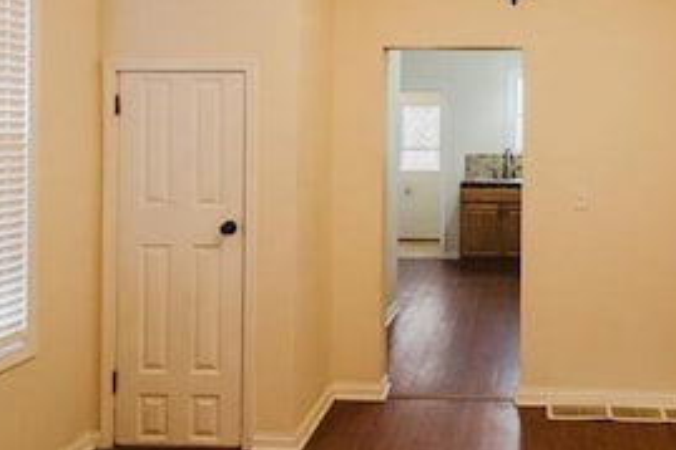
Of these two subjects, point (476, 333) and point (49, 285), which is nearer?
point (49, 285)

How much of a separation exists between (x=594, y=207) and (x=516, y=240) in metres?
4.18

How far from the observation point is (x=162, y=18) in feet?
12.3

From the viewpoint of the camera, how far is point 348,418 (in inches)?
166

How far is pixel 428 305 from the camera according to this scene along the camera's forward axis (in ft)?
21.8

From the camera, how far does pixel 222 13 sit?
3.69m

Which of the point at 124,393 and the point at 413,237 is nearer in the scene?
the point at 124,393

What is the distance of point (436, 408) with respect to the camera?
4.26 metres

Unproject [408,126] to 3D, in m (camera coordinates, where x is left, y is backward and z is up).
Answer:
(-0.86, -9.09, 1.18)

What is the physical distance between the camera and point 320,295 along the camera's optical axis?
4.21 m

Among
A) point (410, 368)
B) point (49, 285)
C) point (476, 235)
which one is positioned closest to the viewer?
point (49, 285)

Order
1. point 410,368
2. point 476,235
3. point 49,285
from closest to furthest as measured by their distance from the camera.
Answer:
1. point 49,285
2. point 410,368
3. point 476,235

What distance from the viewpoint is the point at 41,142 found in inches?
138

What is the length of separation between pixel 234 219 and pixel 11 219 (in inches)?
35.3

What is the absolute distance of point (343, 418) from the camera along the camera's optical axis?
4211 mm

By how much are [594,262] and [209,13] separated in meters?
2.38

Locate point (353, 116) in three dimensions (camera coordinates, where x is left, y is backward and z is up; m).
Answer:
(-0.10, -4.27, 0.61)

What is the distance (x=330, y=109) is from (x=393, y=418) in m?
1.69

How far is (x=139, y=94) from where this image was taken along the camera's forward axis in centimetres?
383

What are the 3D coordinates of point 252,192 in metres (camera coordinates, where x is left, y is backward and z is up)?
(0.38, -3.76, 0.17)

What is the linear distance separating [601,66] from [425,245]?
17.6 ft

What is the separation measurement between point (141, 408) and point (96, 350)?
0.35 m
